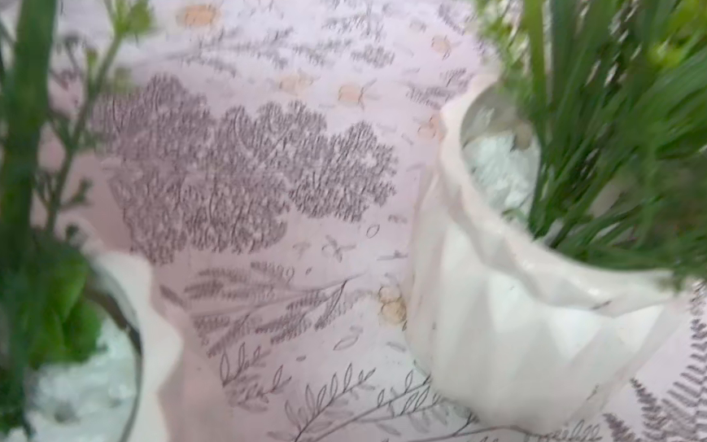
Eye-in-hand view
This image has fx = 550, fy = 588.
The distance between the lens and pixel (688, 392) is 19 centimeters.
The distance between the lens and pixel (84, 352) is 13 centimeters.
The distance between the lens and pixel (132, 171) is 25 centimeters.
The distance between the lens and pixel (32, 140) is 11 centimeters.
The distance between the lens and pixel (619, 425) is 18 centimeters.
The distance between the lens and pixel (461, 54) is 31 centimeters.
